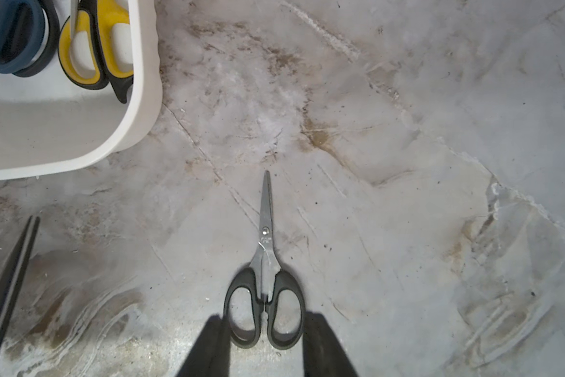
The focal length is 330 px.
tool tip to the scissors at (262, 277) - 15 cm
